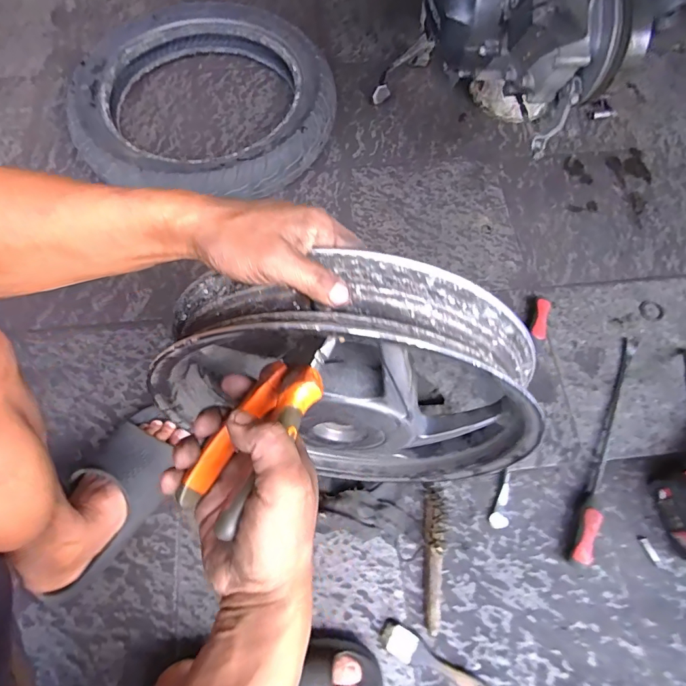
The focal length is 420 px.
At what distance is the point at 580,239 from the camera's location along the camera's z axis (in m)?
0.763

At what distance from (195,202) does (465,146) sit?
0.722m

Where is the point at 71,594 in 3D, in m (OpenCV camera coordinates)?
(-0.350, 0.324, 0.535)

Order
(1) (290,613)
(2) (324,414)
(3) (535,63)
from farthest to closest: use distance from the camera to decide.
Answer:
(3) (535,63) > (2) (324,414) > (1) (290,613)

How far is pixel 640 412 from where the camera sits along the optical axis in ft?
2.117

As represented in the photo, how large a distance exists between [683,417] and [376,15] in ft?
3.433

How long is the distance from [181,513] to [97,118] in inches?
27.06

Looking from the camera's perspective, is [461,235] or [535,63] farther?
[461,235]

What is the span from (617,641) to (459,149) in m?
0.836

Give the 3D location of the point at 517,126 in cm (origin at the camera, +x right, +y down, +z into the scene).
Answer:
(35.9, -44.5, 85.3)

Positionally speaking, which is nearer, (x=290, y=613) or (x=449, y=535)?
(x=290, y=613)

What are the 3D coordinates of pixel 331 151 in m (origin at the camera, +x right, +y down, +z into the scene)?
(-0.022, -0.376, 0.814)

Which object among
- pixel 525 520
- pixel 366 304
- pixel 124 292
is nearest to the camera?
pixel 366 304

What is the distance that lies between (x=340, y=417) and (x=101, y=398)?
0.434 metres

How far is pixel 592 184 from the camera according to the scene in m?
0.804

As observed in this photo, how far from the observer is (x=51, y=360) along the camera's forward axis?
650 millimetres

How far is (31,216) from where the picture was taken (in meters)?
0.260

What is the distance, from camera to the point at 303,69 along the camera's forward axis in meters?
0.788

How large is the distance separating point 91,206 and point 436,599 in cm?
57.0

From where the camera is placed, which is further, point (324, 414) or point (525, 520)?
point (525, 520)

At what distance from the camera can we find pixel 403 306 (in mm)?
308

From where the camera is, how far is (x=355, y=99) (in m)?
0.876

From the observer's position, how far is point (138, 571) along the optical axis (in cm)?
55.0
